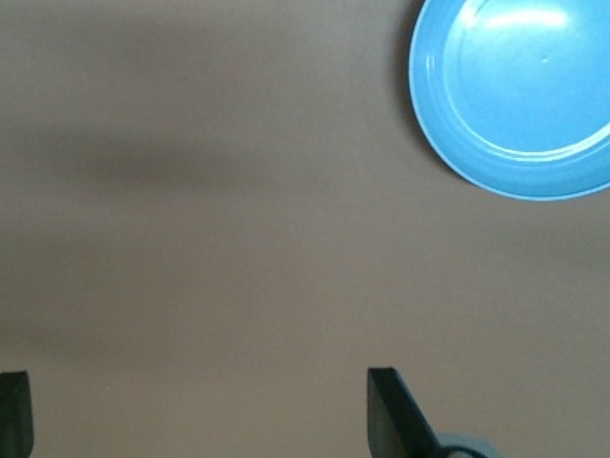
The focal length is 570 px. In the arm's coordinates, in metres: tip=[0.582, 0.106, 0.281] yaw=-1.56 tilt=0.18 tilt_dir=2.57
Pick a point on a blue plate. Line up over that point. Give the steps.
Blue plate: at (557, 62)
Where the gripper would land: (257, 149)
Gap right in the image ~ 0.210 m
Gap up in the image ~ 0.065 m
Image right, in the arm's axes = (cos(yaw), sin(yaw)) = (cos(-1.56), sin(-1.56)) = (0.011, -1.000)
Image up, in the arm's axes = (-sin(yaw), cos(yaw)) = (1.000, 0.011)
Move = gap right * image right + gap up * image up = 0.210 * (0.011, -1.000) + 0.065 * (1.000, 0.011) = (0.067, -0.209) m
Goal = tip + move = (0.582, 0.106) + (0.067, -0.209) = (0.649, -0.103) m
Length of the move = sqrt(0.067**2 + (-0.209)**2) = 0.219 m
Already lined up (within 0.02 m)? 0.219 >= 0.02, so no
